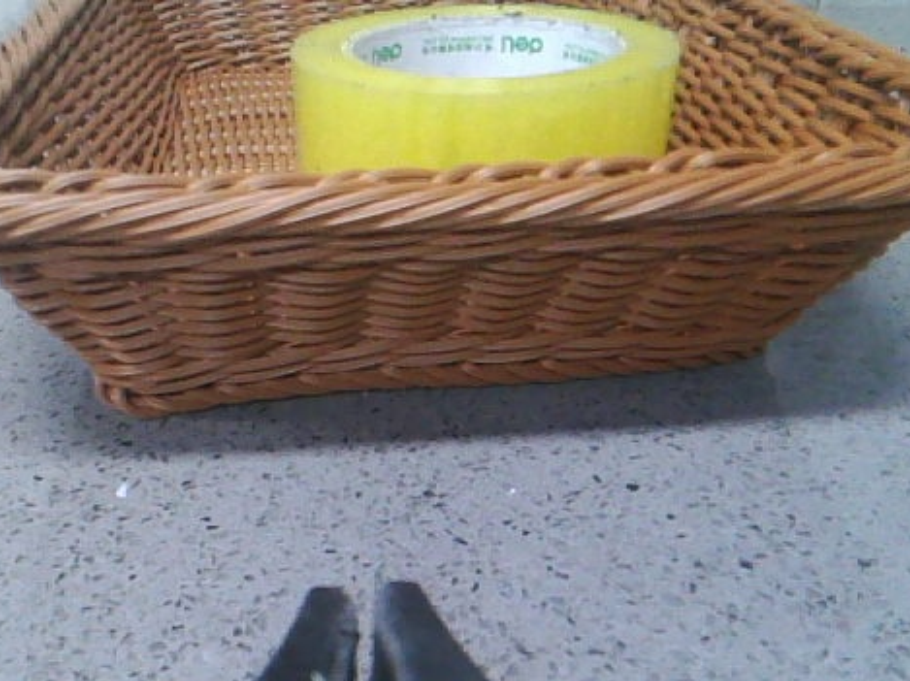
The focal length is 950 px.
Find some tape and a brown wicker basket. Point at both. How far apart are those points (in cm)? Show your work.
Tape: pixel (511, 82), depth ~ 24.0 cm
Brown wicker basket: pixel (495, 295), depth ~ 21.3 cm
Gap in the image plane ~ 5.7 cm
Depth gap = 24.0 - 21.3 = 2.7 cm
Total distance = sqrt(gap in the image plane**2 + depth gap**2) = sqrt(5.7**2 + 2.7**2) = 6.3 cm
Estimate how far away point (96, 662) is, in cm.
17.6
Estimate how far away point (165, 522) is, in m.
0.21
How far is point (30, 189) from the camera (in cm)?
18.2
